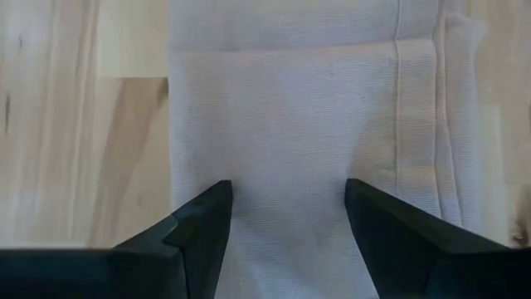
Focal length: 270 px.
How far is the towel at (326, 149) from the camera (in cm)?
11.2
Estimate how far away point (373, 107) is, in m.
0.11
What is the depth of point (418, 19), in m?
0.11
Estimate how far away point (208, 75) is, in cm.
11.7
